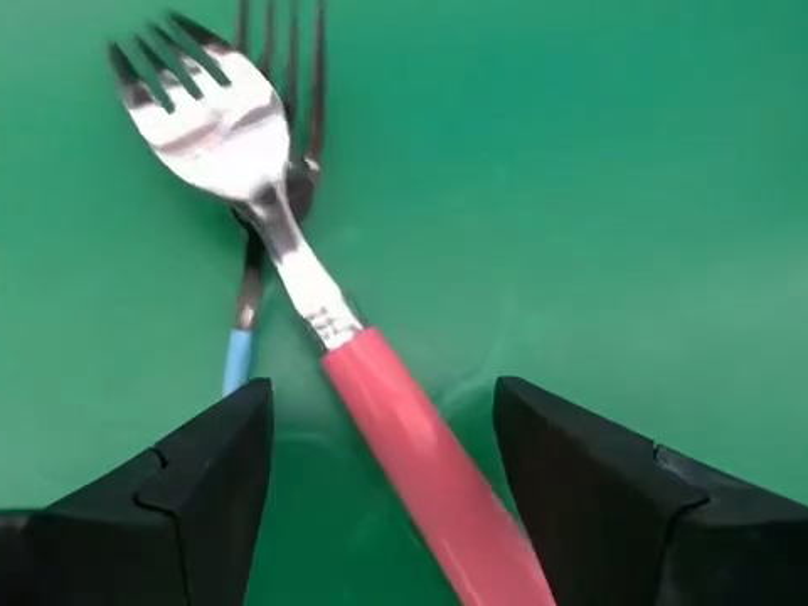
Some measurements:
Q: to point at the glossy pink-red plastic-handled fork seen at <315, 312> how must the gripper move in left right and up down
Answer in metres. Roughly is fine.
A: Move 0.01 metres left and 0.02 metres up.
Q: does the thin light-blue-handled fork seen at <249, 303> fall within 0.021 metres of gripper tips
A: no
